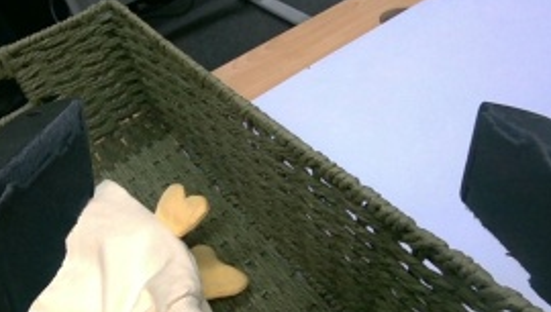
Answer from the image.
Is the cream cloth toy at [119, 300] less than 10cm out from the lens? No
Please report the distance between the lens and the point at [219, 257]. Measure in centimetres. Approx. 29.3cm
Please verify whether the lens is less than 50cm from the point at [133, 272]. Yes
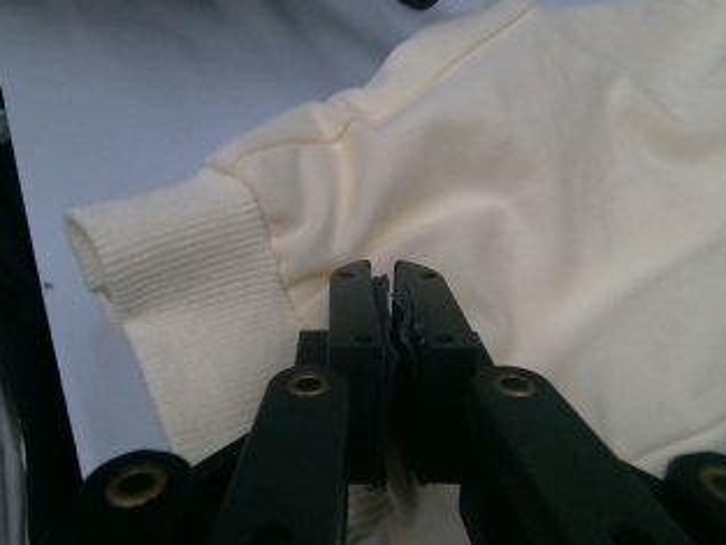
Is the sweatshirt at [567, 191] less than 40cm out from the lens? Yes
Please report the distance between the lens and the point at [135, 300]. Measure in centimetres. Approx. 10.2cm
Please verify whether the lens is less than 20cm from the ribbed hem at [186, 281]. Yes
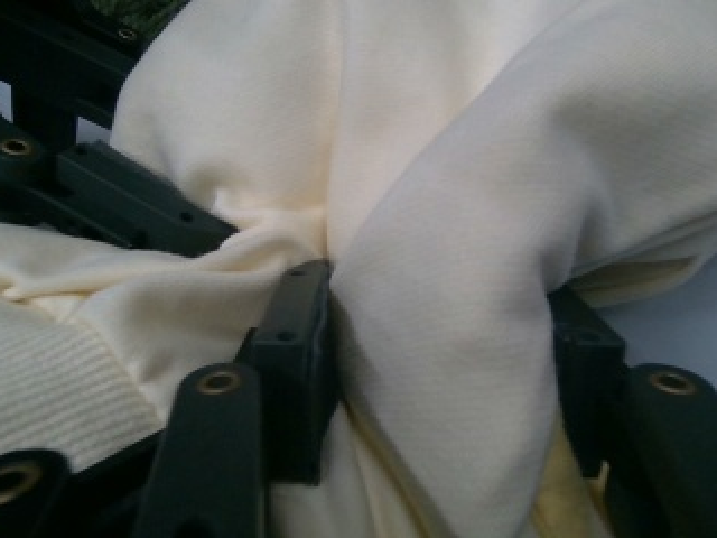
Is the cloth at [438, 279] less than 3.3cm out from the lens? No
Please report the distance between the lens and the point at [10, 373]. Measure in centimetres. Approx. 7.6cm
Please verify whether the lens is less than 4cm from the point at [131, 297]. No
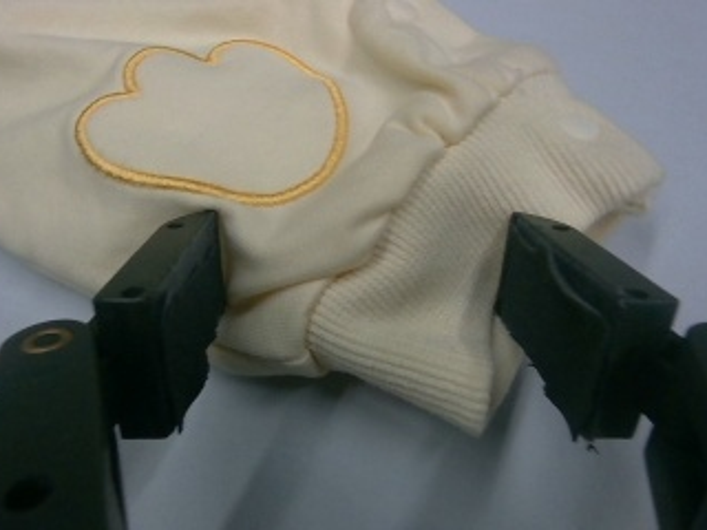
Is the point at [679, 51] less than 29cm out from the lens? Yes
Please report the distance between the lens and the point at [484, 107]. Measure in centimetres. Approx. 10.0cm
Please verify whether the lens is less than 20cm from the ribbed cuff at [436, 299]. Yes
